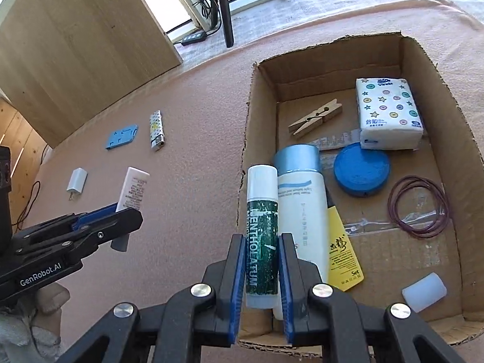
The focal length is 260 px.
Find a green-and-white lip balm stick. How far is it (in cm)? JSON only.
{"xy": [262, 220], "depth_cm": 11.5}
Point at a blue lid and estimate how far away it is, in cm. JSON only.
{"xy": [361, 168], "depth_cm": 20.2}
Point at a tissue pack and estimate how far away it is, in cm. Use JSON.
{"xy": [388, 113], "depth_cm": 19.0}
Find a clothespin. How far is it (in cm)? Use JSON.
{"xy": [316, 119], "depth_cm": 24.2}
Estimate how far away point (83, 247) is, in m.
0.132
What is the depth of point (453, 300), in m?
0.132
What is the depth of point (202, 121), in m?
0.340
